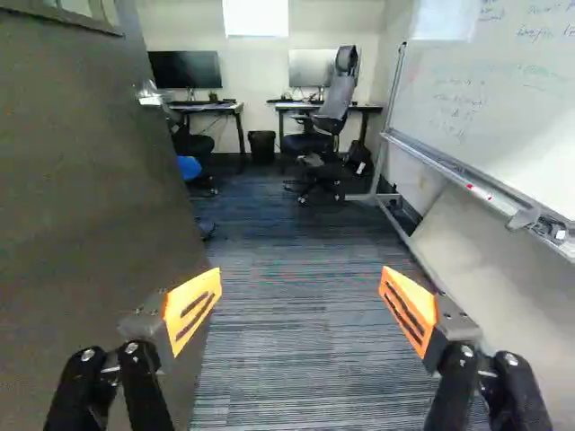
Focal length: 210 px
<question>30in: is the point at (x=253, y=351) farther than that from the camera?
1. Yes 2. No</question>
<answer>1</answer>
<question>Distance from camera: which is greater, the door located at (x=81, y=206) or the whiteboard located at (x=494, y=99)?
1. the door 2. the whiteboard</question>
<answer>2</answer>
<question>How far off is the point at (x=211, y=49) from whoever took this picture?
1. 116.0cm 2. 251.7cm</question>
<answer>2</answer>
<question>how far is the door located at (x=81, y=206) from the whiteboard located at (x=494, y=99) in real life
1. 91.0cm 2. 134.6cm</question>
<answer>2</answer>
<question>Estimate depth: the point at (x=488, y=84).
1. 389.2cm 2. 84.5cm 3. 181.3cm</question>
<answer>2</answer>
